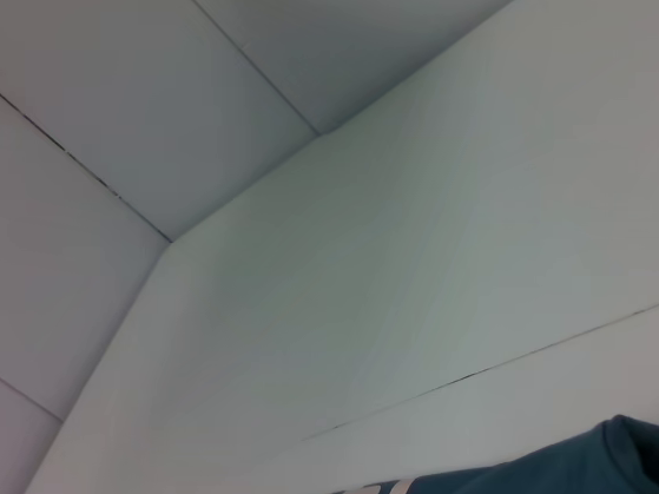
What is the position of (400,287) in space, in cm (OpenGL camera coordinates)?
(5.9, -3.3, -59.1)

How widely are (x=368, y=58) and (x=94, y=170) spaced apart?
540mm

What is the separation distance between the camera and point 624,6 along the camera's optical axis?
64.9 centimetres

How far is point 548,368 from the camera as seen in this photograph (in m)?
0.406

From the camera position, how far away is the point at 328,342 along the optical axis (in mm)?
615

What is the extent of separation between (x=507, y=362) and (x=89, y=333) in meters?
0.860

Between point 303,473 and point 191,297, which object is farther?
point 191,297

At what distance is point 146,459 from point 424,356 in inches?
14.60

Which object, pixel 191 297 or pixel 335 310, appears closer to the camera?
pixel 335 310

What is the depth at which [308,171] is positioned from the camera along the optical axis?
99.5 cm

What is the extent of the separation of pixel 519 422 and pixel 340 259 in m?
0.345

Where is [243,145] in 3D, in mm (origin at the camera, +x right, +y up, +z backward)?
(-134, 158, -1119)

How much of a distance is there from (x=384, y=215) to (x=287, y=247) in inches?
7.13

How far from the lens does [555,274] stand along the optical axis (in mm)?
459

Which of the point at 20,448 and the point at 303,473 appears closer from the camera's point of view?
the point at 303,473

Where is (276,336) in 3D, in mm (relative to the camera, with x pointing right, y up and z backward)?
(-52, -88, -702)

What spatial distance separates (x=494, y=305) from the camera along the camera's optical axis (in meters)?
0.481

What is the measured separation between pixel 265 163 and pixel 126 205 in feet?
0.983

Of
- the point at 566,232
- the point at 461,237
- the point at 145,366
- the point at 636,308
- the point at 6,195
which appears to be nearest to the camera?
the point at 636,308

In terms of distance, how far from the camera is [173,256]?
1.226 metres

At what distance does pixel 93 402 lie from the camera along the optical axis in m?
0.987

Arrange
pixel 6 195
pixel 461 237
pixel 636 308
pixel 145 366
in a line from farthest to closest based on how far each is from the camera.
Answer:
pixel 6 195 > pixel 145 366 > pixel 461 237 > pixel 636 308

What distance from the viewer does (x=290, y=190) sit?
0.995 m
